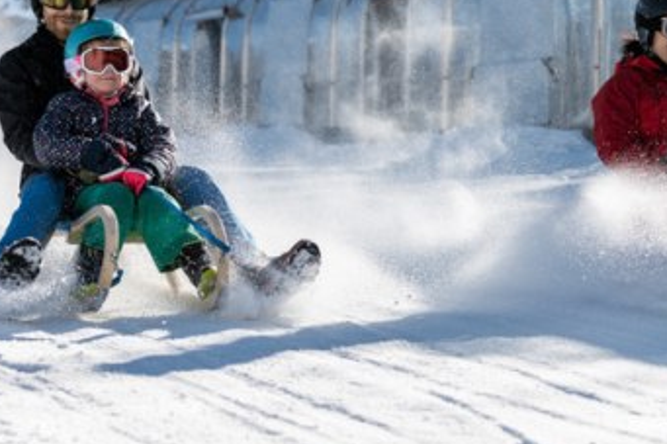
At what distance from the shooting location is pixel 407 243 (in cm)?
694

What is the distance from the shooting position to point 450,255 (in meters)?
6.53

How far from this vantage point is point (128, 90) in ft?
19.2

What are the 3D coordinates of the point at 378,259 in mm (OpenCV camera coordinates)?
(207, 170, 6544)

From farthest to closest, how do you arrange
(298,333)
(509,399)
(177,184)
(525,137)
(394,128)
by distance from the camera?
(394,128)
(525,137)
(177,184)
(298,333)
(509,399)

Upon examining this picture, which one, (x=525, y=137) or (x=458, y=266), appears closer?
(x=458, y=266)

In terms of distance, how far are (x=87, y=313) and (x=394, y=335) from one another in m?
1.19

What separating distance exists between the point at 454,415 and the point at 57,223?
2.39 meters

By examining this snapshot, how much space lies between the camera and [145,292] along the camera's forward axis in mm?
5814

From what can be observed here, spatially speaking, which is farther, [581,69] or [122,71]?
[581,69]

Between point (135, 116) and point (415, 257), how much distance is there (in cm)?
151

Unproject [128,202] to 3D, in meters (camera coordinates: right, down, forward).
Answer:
(-0.78, -0.07, 5.43)

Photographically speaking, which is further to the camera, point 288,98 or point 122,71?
point 288,98

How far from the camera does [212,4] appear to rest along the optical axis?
22805mm

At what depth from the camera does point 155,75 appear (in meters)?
23.9

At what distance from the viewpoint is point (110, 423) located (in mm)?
3425

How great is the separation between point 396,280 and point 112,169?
52.1 inches

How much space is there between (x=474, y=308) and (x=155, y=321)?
48.2 inches

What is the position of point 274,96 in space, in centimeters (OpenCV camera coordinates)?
(-86, -184, 2097)

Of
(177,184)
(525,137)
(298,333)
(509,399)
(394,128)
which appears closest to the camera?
(509,399)

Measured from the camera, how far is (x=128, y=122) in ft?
19.1

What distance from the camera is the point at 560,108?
53.6 feet

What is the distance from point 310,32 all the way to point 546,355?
1628 cm
